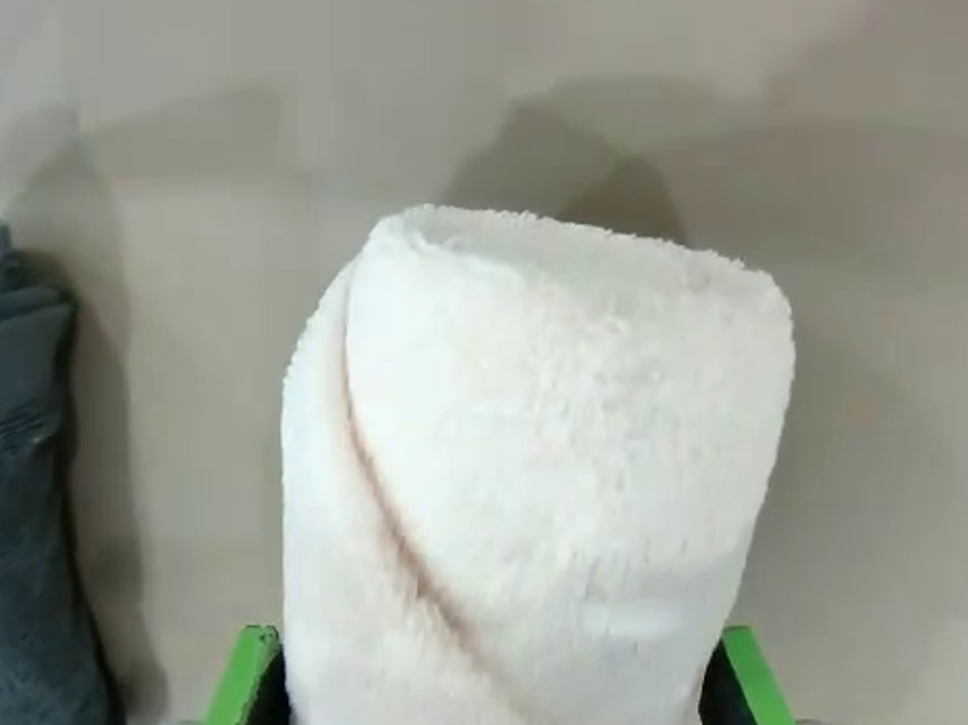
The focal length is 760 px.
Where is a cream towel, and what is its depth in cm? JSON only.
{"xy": [530, 507], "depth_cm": 8.7}
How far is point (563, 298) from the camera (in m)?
0.082
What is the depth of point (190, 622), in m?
0.225
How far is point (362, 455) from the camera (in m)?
0.093
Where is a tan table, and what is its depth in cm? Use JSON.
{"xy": [946, 217], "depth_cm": 12.2}
